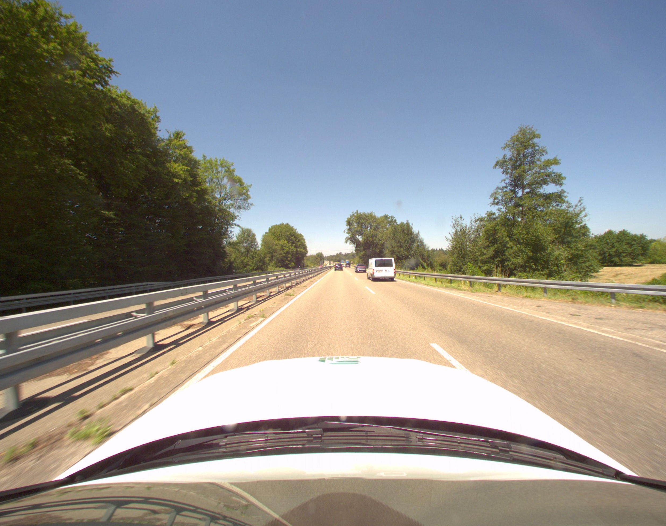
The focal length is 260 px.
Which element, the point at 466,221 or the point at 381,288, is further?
the point at 466,221

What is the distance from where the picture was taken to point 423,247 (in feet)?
140

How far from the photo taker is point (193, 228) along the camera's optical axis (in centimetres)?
2634

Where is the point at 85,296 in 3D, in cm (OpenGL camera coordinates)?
(-1324, -178, -1405)

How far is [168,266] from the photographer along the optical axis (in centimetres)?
2672

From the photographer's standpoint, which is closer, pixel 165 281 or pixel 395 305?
pixel 395 305

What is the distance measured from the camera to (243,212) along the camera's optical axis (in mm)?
38158

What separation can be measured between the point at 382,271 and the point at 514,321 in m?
14.1

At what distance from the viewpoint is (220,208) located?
31.9 metres

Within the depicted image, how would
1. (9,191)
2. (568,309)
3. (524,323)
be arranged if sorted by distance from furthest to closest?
(9,191) → (568,309) → (524,323)

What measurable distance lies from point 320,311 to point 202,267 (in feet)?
90.5

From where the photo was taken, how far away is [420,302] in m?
9.92

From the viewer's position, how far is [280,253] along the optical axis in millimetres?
77639

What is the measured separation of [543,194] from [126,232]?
4034cm

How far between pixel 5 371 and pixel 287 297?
974 centimetres

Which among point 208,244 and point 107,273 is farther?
point 208,244

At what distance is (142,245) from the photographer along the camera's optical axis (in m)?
19.7

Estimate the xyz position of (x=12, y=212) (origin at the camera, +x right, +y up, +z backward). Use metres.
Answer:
(-15.16, 2.36, -12.42)

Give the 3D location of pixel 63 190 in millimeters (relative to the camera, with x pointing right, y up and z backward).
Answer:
(-14667, 3873, -14236)

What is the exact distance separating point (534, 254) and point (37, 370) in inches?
903

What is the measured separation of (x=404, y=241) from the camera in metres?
44.1

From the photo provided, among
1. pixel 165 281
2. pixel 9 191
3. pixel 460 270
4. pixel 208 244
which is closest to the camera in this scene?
pixel 9 191

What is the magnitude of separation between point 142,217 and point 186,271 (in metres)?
9.58
